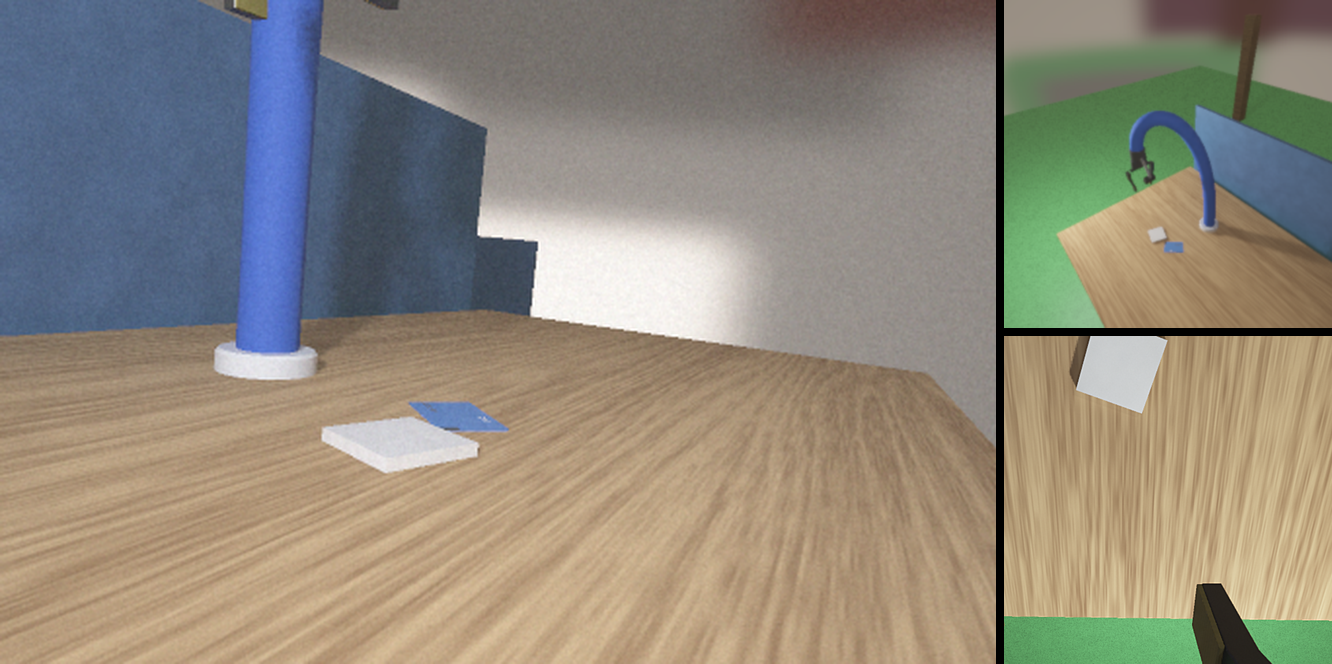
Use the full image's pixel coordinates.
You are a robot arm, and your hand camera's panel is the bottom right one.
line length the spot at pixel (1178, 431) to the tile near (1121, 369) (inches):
3
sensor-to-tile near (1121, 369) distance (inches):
11
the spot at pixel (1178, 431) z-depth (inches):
13
